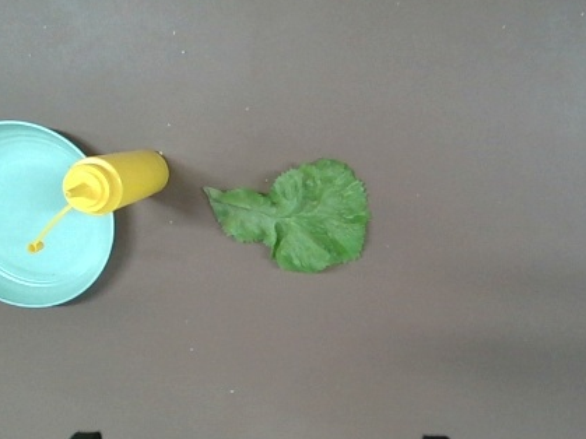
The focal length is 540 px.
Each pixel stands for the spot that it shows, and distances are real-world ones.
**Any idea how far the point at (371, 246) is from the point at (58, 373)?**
39.3 centimeters

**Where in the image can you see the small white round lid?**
No small white round lid in view, so I can't say.

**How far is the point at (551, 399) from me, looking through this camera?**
57.7 centimeters

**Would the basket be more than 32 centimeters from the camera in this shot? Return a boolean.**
No basket in view, so I can't say.

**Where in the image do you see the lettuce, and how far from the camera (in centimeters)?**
(297, 213), 55.7 centimeters

